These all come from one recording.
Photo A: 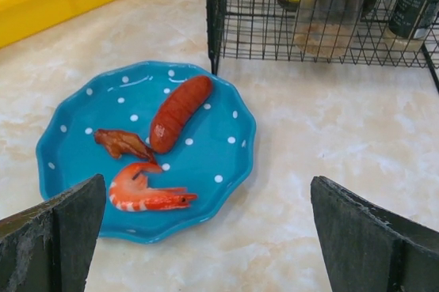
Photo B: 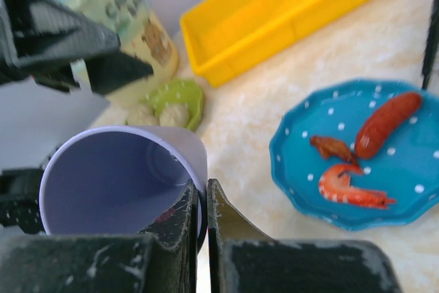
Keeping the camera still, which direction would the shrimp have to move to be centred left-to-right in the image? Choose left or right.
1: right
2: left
2: left
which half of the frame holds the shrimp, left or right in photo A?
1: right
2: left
2: left
